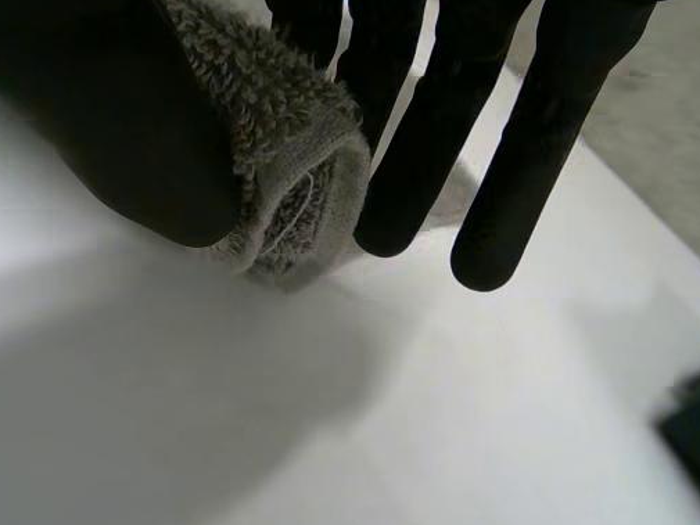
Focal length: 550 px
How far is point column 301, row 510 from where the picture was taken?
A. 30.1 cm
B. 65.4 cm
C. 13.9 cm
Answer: C
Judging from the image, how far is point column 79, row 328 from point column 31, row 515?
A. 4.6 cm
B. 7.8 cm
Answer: A
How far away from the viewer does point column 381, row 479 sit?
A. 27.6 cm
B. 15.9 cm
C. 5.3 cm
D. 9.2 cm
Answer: B
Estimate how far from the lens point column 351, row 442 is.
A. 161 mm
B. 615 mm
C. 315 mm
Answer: A
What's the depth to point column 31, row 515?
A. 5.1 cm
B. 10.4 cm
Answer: B
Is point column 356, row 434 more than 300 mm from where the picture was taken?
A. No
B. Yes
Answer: A
